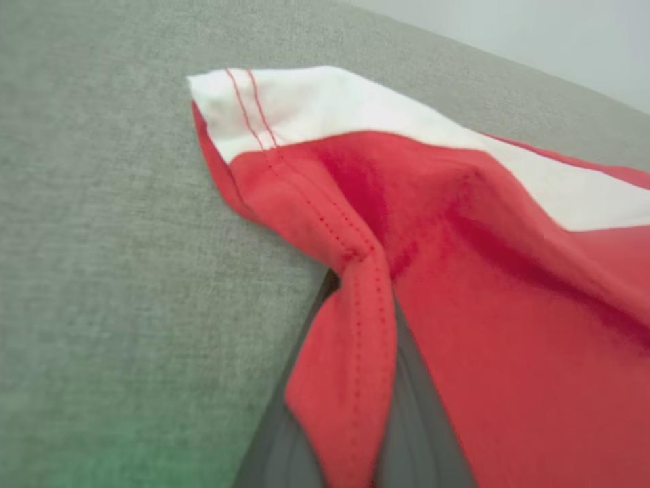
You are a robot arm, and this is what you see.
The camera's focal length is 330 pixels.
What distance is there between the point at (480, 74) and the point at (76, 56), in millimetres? Somewhere around 221 millimetres.
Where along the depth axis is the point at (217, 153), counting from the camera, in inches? Maybe 4.3 inches.
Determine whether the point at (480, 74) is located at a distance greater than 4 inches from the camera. yes
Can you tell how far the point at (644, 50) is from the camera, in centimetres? 38.6 centimetres from the camera.
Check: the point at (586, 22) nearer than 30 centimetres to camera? no
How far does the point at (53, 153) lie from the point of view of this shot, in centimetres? Around 10.1 centimetres.
